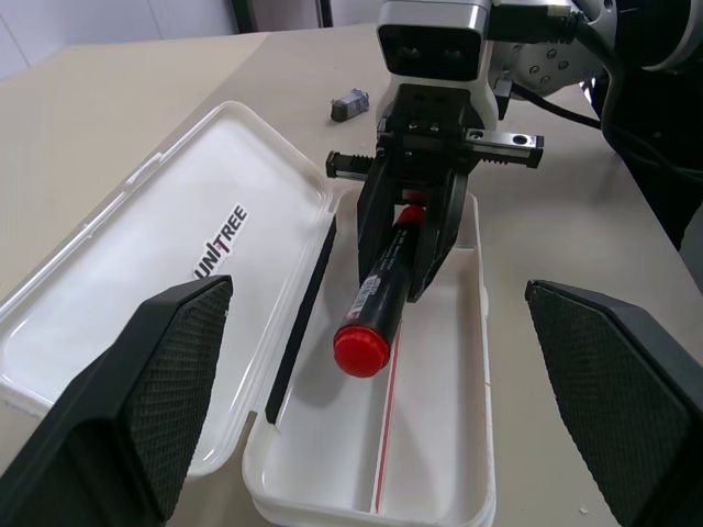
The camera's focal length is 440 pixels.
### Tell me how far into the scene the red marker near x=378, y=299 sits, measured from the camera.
Roughly 170 millimeters

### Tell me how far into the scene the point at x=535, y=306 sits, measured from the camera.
Roughly 98 millimeters

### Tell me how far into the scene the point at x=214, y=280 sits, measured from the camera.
Roughly 93 millimeters

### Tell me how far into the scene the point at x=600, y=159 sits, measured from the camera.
Roughly 339 millimeters

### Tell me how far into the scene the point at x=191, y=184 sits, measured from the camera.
Roughly 226 millimeters

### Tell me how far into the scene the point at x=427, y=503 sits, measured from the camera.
Roughly 169 millimeters

